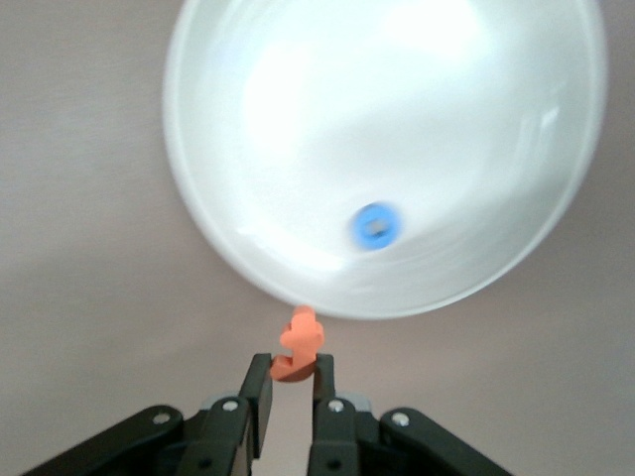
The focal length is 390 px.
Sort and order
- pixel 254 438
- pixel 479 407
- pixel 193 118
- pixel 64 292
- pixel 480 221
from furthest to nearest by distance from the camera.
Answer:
pixel 479 407 > pixel 64 292 > pixel 480 221 > pixel 193 118 > pixel 254 438

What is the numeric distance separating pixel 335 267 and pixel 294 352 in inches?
3.23

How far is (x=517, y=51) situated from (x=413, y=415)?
6.70 inches

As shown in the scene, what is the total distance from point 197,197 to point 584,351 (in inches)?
10.04

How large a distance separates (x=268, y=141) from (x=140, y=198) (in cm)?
8.1

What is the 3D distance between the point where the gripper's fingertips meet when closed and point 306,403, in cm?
10.7

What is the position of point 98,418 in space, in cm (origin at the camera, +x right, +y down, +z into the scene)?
(-15.3, 12.4, 26.3)

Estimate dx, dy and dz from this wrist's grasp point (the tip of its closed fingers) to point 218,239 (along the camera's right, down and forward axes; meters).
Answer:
(-0.041, -0.060, 0.035)

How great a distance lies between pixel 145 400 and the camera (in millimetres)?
258

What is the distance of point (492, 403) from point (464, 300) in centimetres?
8.2

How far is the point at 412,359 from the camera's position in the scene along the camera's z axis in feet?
0.810

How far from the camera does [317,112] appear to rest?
19.6 cm

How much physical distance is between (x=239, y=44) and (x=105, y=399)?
24.0 cm

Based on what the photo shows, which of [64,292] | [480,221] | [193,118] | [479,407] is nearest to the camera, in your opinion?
[193,118]

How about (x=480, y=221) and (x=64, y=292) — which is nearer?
(x=480, y=221)

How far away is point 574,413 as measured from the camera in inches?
10.23

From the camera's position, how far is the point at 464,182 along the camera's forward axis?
20.7 cm

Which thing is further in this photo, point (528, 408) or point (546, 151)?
point (528, 408)

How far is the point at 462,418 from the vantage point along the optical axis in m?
0.262

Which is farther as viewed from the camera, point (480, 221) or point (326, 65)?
point (480, 221)

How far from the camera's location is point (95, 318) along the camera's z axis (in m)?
0.238

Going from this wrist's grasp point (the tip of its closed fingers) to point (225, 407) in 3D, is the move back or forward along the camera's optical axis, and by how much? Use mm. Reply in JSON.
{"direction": "back", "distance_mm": 47}

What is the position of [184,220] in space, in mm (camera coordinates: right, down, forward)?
(-77, -11, 218)

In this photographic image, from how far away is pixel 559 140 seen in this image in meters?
0.185

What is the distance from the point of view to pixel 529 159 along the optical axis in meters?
0.195

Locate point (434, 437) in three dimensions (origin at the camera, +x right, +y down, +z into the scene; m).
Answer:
(0.030, 0.053, 0.102)

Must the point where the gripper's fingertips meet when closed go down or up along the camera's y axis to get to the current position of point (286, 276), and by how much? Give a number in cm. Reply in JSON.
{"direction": "up", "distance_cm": 3.9}
